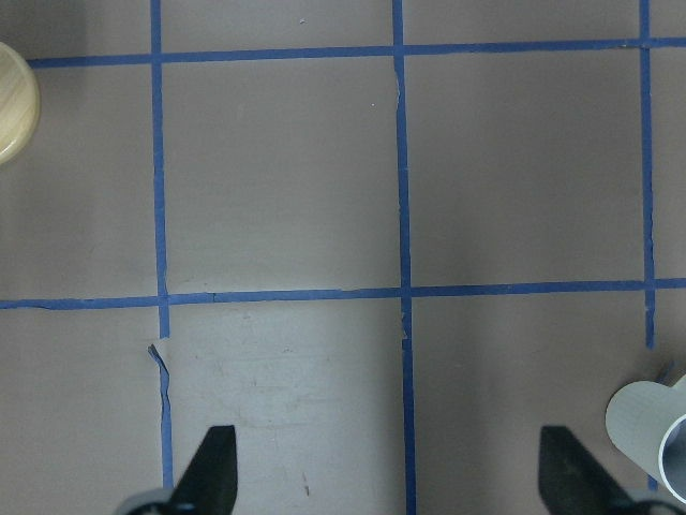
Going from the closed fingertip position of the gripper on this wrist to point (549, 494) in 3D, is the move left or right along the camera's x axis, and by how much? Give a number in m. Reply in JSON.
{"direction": "right", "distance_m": 0.045}

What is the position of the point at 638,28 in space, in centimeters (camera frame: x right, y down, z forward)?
(28.7, -22.5, 48.7)

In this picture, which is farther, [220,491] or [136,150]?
[136,150]

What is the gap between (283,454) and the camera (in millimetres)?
494

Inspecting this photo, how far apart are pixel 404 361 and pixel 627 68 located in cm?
36.4

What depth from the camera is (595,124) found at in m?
0.489

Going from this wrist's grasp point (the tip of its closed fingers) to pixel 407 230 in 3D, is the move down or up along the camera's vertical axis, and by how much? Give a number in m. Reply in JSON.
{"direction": "up", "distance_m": 0.085}

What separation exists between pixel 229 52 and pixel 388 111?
0.167 meters

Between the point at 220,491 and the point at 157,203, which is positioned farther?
the point at 157,203

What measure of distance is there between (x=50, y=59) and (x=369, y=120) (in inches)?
12.69

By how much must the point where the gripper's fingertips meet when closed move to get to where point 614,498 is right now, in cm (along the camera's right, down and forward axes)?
(4.8, -0.5, -5.1)

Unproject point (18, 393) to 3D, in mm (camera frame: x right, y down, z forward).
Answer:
(-330, 137, 495)

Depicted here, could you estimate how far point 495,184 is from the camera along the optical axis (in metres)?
0.490

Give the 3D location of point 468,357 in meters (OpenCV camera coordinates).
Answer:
(0.120, 0.100, 0.493)

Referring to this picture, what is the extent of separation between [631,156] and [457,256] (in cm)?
19.9

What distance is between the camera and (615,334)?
49.2 cm

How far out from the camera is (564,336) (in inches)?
19.36

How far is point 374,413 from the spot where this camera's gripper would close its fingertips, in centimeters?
34.7

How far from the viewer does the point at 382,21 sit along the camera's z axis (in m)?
0.489

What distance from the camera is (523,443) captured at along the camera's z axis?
1.619ft

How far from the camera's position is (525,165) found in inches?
19.28

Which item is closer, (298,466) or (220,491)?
(220,491)

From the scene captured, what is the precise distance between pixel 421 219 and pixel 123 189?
0.297 m

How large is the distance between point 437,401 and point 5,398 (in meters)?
0.432

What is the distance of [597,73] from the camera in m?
0.488
